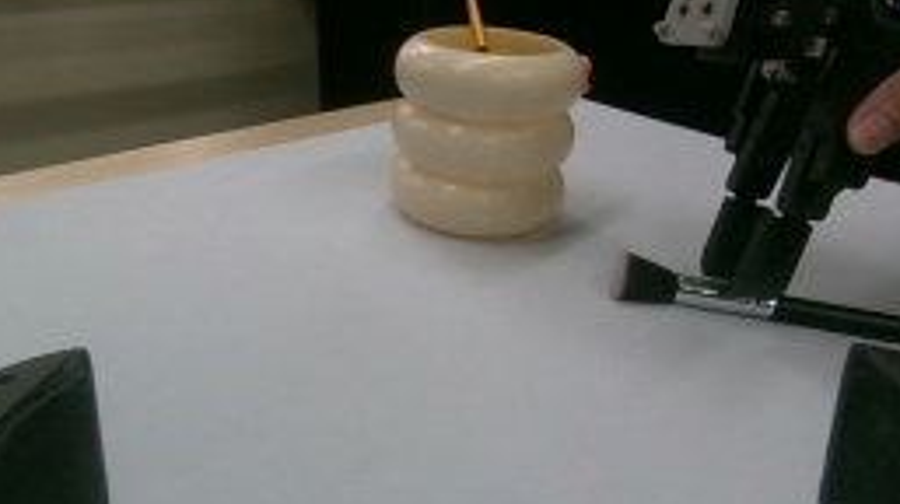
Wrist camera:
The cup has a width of 9.7 centimetres.
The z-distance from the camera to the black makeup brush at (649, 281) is 36.9 centimetres.
